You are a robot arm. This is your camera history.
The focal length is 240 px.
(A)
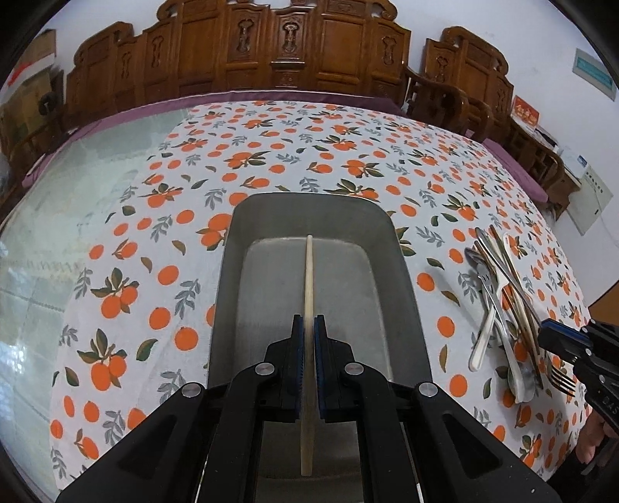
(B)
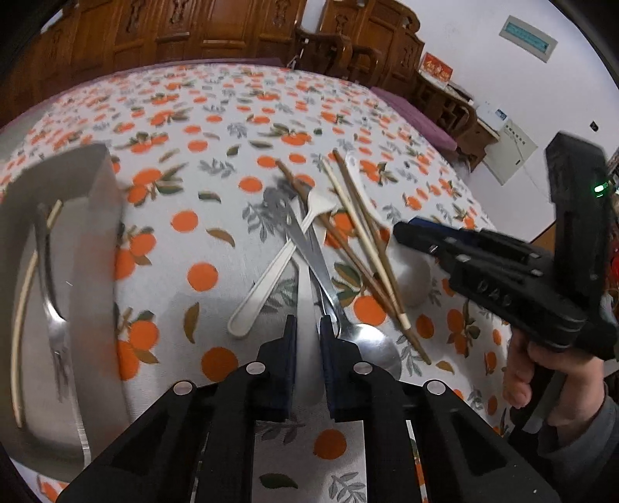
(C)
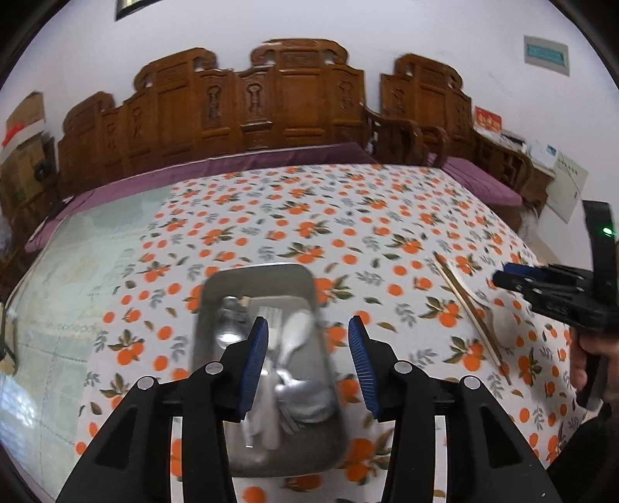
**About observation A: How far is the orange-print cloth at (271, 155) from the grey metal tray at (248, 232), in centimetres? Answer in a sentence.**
My estimate is 17.3 centimeters.

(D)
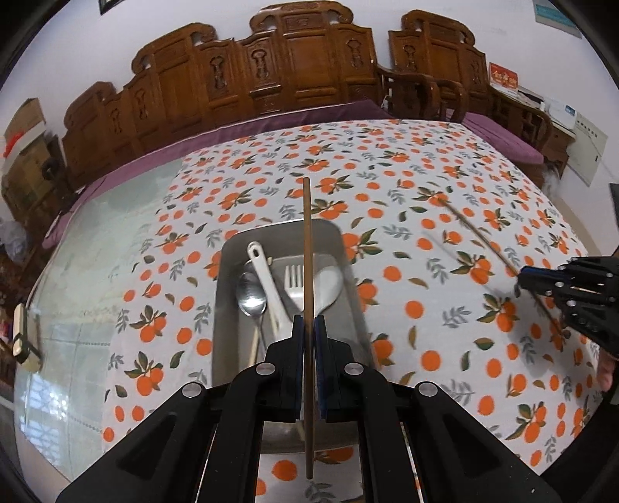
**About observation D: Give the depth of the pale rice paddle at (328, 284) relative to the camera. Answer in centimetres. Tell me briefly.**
Estimated at 24.0 centimeters.

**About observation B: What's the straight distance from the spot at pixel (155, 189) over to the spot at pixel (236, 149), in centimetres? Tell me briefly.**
Around 9.4 centimeters.

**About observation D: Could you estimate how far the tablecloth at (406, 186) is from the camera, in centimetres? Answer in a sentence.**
It's 35.5 centimeters away.

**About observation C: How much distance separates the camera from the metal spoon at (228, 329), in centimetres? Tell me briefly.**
Around 23.4 centimeters.

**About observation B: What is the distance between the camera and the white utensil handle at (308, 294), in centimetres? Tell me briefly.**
Roughly 15.7 centimeters.

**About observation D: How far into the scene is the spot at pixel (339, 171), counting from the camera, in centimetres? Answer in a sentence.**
The depth is 39.5 centimeters.

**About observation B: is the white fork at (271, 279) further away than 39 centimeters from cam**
No.

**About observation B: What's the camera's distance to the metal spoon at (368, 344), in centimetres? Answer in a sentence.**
The depth is 15.3 centimeters.

